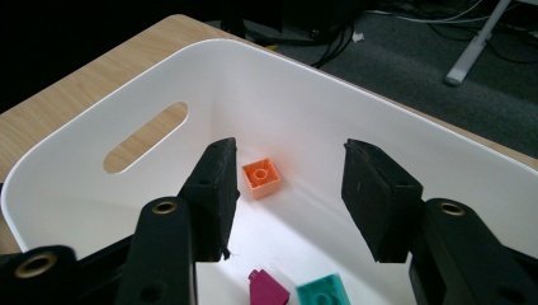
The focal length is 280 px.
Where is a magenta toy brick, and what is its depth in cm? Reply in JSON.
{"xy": [267, 287], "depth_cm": 21.7}
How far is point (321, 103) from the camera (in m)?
0.199
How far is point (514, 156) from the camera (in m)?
0.308
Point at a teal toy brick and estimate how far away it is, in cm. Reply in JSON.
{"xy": [324, 292], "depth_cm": 22.1}
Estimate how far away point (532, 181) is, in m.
0.136
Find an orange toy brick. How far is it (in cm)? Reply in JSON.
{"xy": [263, 176], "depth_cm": 28.9}
